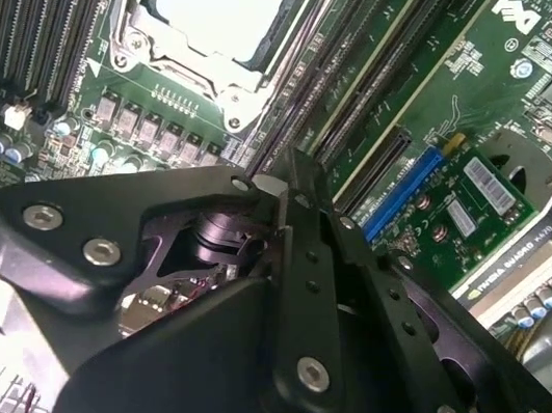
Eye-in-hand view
How far is the graphics card at (480, 210) from me, looking through this camera (metres)? Use a full sentence.
=> The graphics card at (480, 210) sits 0.146 m from the camera.
If you stretched a string from pixel (45, 134) straight to pixel (72, 173), how long would it be (metres)? Tell me briefly.
=> Straight-line distance, pixel (45, 134) to pixel (72, 173): 0.023 m.
how far apart pixel (317, 175) and the graphics card at (480, 210)
In metres, please. Use a full sentence.
=> The 3D distance between pixel (317, 175) and the graphics card at (480, 210) comes to 0.059 m.
Is the CPU socket at (221, 11) at less than 0.2 m from the camera? Answer yes or no.
=> yes
Give the depth of pixel (295, 16) relative to the camera. In metres, please. Use a full sentence.
=> Along the camera's viewing axis, pixel (295, 16) is 0.160 m out.
distance camera pixel (317, 175)
In metres, please. Use a full sentence.
=> The image puts pixel (317, 175) at a depth of 0.154 m.
Depth estimate for pixel (291, 196), please. In metres, please. Use a full sentence.
=> The camera sees pixel (291, 196) at a depth of 0.128 m.
